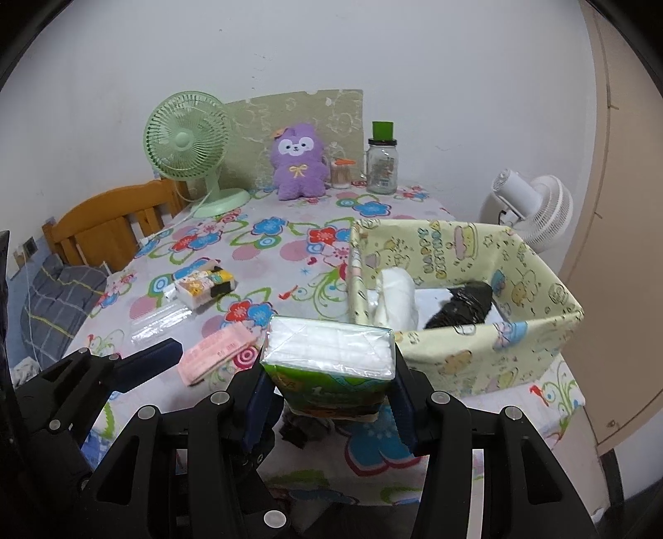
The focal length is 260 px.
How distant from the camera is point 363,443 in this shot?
0.579 feet

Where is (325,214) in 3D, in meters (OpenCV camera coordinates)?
(-0.008, -0.146, 0.529)

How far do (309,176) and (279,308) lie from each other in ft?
1.342

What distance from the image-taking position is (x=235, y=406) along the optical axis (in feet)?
0.246

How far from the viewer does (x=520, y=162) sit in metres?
0.658

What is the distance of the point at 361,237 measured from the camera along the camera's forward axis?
0.841 ft

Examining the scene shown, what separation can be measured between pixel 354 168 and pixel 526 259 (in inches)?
21.04

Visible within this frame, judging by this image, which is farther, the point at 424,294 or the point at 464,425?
the point at 424,294

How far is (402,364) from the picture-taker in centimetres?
9.8

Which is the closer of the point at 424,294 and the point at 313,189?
the point at 424,294

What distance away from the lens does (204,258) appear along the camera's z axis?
421 mm

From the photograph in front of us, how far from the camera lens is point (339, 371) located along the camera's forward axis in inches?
3.57

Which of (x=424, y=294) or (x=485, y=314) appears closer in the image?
(x=485, y=314)

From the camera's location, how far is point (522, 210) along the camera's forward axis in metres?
0.595

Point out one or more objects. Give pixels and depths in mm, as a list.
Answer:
- yellow cartoon-print box [477,357]: 140 mm
- green tissue pack [327,361]: 93 mm

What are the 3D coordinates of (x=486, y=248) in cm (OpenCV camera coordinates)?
(18.7, -4.3, 26.2)

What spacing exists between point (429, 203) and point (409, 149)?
234mm

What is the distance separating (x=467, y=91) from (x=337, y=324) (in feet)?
2.817
